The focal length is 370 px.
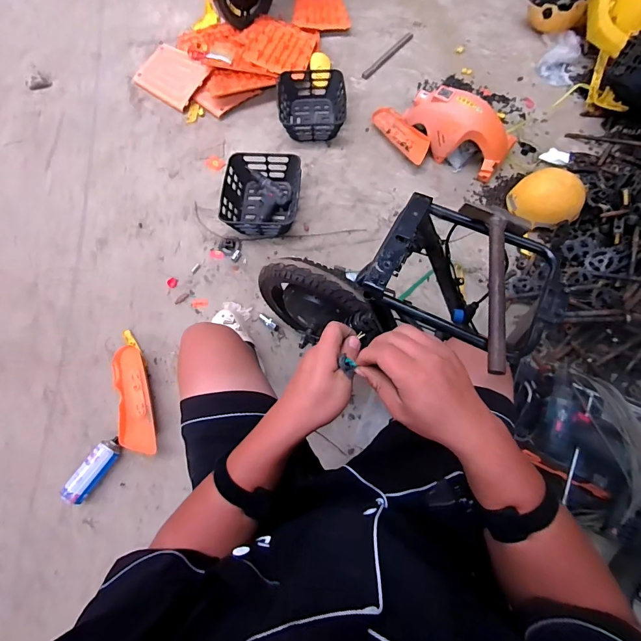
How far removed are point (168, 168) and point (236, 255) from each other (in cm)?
61.1

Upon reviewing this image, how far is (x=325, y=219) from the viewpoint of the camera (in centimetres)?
146.8

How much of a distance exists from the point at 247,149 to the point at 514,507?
1.719m

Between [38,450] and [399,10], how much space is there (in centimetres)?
278.8

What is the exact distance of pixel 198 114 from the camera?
1.729 m

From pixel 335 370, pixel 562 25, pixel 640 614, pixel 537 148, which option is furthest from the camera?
pixel 562 25

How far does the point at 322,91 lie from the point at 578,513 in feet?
6.292

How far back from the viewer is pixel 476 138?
145.7 centimetres

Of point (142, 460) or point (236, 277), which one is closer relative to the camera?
point (142, 460)

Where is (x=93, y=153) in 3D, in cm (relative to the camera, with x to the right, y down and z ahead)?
(-102.9, -75.6, 166.3)

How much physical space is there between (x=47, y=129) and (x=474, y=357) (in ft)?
7.071

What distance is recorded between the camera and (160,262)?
1.382 m

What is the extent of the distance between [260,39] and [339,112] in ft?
1.961

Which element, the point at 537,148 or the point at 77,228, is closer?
the point at 77,228

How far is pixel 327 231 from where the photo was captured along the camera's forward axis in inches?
56.70

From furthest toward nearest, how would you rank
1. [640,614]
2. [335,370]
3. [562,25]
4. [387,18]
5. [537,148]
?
1. [387,18]
2. [562,25]
3. [537,148]
4. [640,614]
5. [335,370]

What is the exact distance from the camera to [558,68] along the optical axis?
73.15 inches

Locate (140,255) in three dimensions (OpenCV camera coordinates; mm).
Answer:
(-685, -246, 1393)

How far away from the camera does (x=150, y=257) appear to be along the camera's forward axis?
1390mm

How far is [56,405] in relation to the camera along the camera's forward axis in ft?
3.818

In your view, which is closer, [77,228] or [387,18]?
[77,228]

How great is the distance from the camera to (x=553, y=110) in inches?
69.11

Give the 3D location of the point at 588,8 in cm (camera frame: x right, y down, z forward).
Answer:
(131.4, -153.1, 180.3)
